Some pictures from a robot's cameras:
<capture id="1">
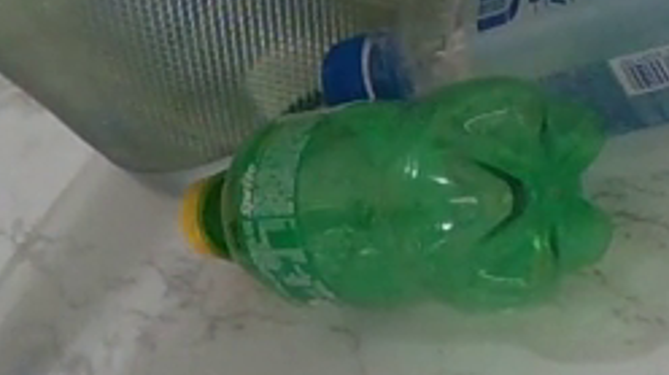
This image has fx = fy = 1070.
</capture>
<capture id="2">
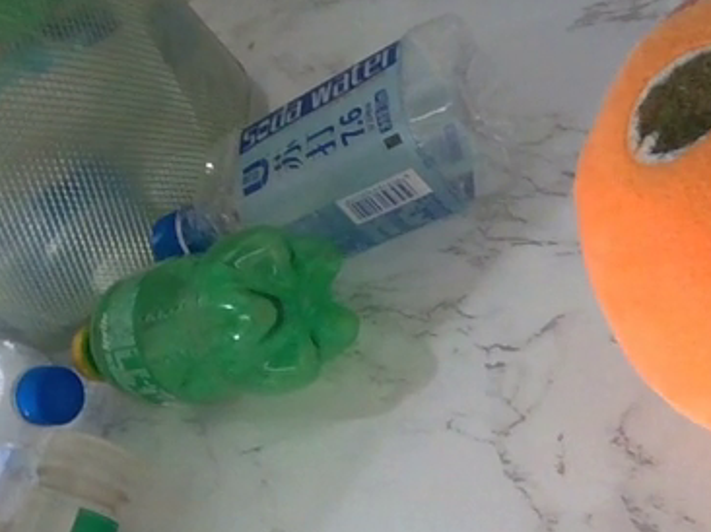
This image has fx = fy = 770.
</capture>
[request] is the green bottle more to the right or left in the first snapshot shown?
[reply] Right
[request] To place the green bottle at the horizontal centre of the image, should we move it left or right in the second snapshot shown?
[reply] Right
